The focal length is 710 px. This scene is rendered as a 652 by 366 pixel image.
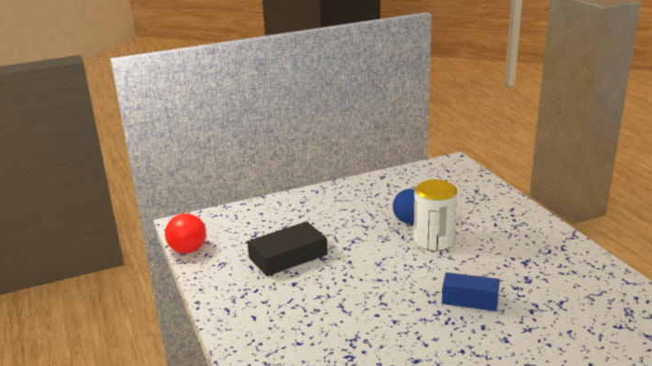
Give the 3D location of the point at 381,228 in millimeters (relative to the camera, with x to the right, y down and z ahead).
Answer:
(105, 87, 1337)

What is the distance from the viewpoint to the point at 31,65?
214.6 cm

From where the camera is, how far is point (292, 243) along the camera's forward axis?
1231 mm

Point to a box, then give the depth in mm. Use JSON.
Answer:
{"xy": [287, 248], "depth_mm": 1218}

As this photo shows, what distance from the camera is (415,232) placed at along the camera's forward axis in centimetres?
126.9

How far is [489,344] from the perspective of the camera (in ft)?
3.388

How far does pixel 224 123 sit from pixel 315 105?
218 mm

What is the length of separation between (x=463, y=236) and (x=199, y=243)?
18.98 inches

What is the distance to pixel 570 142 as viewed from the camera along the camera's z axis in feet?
8.379

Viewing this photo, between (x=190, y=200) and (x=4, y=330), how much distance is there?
1.008 meters

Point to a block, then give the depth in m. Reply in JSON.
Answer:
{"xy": [471, 291], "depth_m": 1.096}

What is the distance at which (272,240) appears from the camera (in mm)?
1242

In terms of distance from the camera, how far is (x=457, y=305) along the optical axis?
43.88 inches

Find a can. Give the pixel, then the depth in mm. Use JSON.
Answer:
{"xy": [435, 214], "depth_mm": 1223}

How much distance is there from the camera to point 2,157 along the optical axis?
7.175ft

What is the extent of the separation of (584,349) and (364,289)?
34.8 cm

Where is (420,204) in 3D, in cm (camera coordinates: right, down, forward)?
(16.4, 3.8, 123.0)
